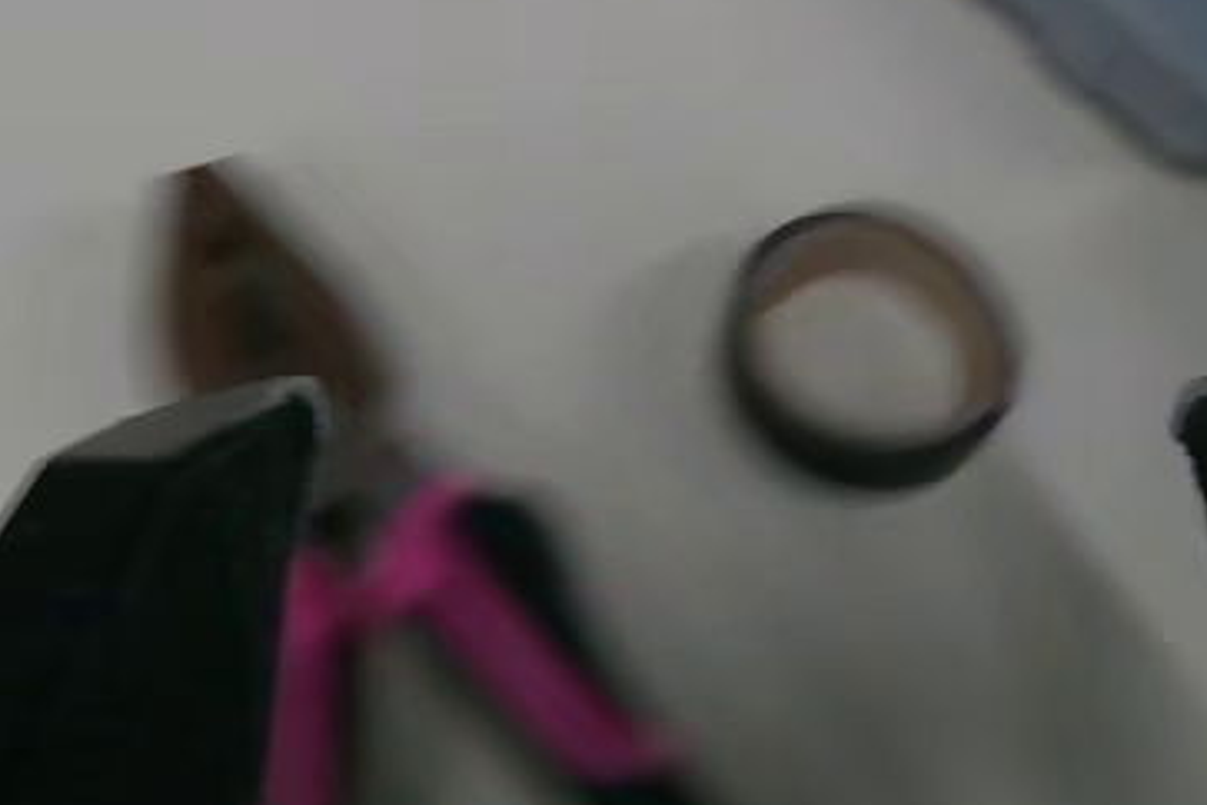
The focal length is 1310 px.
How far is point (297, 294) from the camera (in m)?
0.168
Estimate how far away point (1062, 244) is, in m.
0.209
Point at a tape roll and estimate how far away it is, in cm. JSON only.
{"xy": [849, 241], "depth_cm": 20.1}
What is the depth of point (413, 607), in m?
0.153
